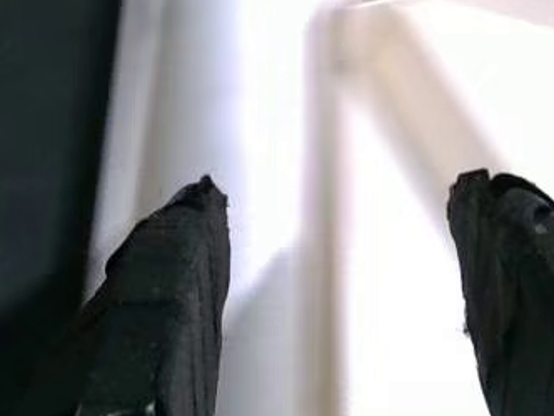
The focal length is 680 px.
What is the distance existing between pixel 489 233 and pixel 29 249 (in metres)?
0.10

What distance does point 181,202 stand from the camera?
0.10m

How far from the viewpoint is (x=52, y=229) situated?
5.77 inches

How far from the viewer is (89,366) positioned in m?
0.07

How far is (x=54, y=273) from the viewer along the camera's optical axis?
0.474 ft

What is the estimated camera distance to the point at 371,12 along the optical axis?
0.593ft

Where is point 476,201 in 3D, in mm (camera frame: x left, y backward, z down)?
(-27, -94, -1)

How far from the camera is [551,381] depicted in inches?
2.82

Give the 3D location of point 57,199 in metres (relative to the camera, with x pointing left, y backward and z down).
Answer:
(0.048, -0.148, -0.002)

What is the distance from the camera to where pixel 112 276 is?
0.08m

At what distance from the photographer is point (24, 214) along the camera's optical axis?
0.15 m

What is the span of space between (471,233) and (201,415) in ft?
0.14

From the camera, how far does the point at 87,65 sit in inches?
6.25

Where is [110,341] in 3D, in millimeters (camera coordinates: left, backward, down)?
(16, -69, 13)
